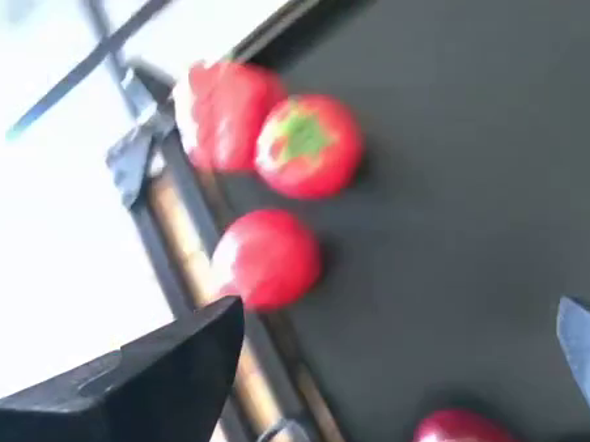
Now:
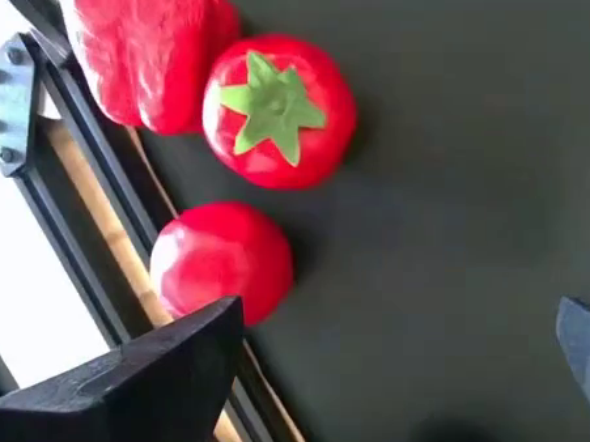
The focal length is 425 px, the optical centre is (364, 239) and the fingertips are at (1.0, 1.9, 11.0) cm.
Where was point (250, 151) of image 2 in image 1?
[287, 164]
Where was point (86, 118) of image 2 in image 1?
[181, 170]
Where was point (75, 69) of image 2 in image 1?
[177, 137]
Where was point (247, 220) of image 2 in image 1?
[285, 225]
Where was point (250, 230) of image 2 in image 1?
[287, 231]
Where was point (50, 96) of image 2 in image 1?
[158, 157]
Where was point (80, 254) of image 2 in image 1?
[167, 268]
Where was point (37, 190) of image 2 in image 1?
[143, 221]
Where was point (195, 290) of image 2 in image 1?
[246, 275]
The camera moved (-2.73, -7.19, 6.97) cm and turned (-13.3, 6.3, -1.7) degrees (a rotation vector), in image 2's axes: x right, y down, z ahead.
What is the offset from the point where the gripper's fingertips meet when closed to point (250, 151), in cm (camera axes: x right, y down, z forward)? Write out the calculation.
Match in image 1: (287, 164)
Lens distortion: small
Corrected for the turn = (287, 164) rotated by (13.3, -6.3, 1.7) degrees = (234, 49)
Disparity in y = 49 - 151 = -102 px
Pixels from centre = 49 - 239 = -190 px
Depth = (focal length * move down - pixels from centre * move ahead) / disparity = (425 * (-7.19) - (-190) * 6.97) / (-102) = (-3055.75 - (-1324.3)) / (-102) = -1731.45 / (-102) = 17.0 cm
Right of the camera = (x - centre x) * depth / focal length = (250 - 364) * 17.0 / 425 = -4.6 cm
Down from the camera = (y - centre y) * depth / focal length = (151 - 239) * 17.0 / 425 = -3.5 cm
From the fingertips = (right, down, depth) - fingertips = (-4.6, -3.5, 17.0) - (1.0, 1.9, 11.0) = (-5.6, -5.4, 6.0) cm
Between the fingers? no
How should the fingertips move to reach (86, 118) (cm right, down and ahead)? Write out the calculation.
Match in image 1: (181, 170)
Lens distortion: small
Corrected for the turn = (181, 170) rotated by (13.3, -6.3, 1.7) degrees = (110, 48)
Disparity in y = 48 - 118 = -70 px
Pixels from centre = 48 - 239 = -191 px
Depth = (focal length * move down - pixels from centre * move ahead) / disparity = (425 * (-7.19) - (-191) * 6.97) / (-70) = (-3055.75 - (-1331.27)) / (-70) = -1724.48 / (-70) = 24.6 cm
Right of the camera ≈ -16.3 cm
Down from the camera ≈ -7.2 cm
From the fingertips = (right, down, depth) - fingertips = (-16.3, -7.2, 24.6) - (1.0, 1.9, 11.0) = (-17.3, -9.1, 13.6) cm
Between the fingers? no
